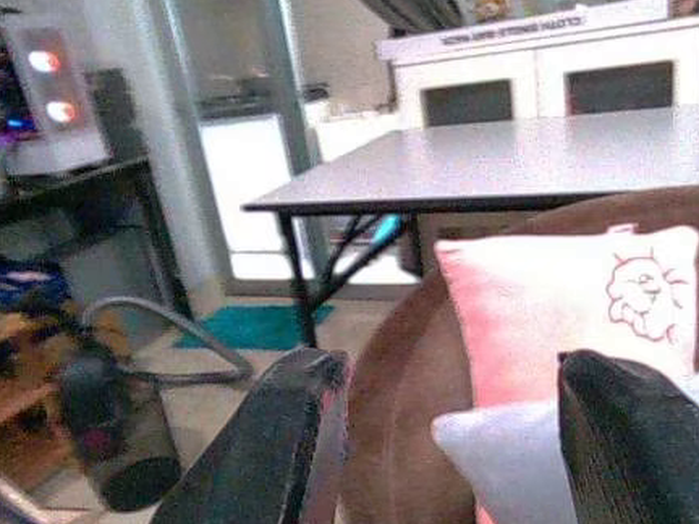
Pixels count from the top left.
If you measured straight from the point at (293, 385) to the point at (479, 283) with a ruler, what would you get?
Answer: 61.4 cm
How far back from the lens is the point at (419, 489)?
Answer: 69.2 cm
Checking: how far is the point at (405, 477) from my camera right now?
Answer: 69.3 cm
